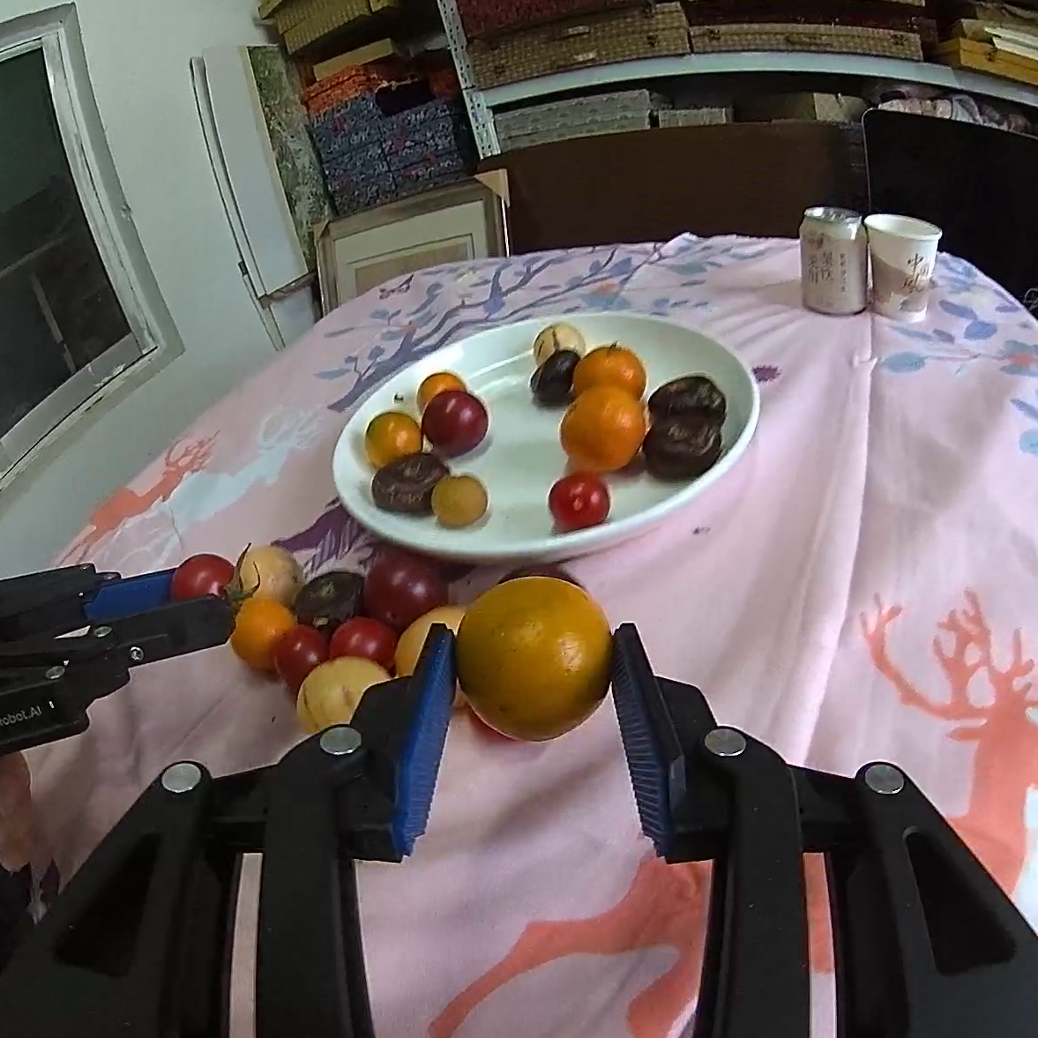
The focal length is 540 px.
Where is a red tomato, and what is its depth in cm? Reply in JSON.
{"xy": [578, 500], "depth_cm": 24.7}
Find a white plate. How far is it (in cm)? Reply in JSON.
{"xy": [519, 460], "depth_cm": 32.7}
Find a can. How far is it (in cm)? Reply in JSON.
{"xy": [832, 233], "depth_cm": 37.3}
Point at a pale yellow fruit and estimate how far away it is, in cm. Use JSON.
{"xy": [328, 699], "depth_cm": 18.3}
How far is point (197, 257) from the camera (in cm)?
117.3
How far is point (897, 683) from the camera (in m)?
0.168
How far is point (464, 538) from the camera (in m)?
0.278
